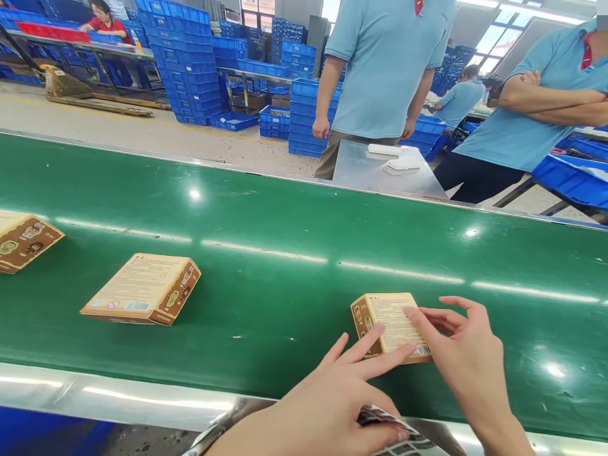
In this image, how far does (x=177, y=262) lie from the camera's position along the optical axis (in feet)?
0.954

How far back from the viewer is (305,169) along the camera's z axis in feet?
7.118

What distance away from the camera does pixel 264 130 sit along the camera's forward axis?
2747 mm

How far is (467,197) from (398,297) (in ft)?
4.137

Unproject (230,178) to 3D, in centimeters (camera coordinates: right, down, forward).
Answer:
(-20.6, -18.5, 58.7)

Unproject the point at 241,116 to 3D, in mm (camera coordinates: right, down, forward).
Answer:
(-872, -2097, 2962)

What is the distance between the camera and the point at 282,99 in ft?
9.765

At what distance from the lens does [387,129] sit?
98.3 centimetres

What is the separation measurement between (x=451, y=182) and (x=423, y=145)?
1.289 metres

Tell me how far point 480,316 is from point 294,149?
2.548m

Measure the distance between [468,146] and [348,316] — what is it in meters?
1.227

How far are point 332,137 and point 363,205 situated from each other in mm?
810

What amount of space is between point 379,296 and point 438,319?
83 millimetres

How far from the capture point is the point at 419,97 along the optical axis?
1010 mm

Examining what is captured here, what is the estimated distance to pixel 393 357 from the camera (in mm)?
209

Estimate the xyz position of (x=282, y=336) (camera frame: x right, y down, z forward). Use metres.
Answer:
(-0.029, 0.204, 0.283)

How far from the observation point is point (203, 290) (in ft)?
1.087

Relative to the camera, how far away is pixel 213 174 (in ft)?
1.958
